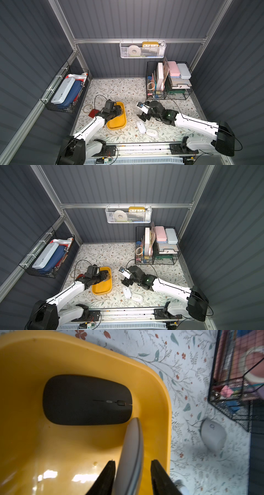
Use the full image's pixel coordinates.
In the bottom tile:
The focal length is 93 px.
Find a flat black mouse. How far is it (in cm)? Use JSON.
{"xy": [85, 399], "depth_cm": 11.0}
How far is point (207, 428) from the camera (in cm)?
25.8
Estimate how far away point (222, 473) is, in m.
0.335
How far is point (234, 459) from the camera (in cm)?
38.8
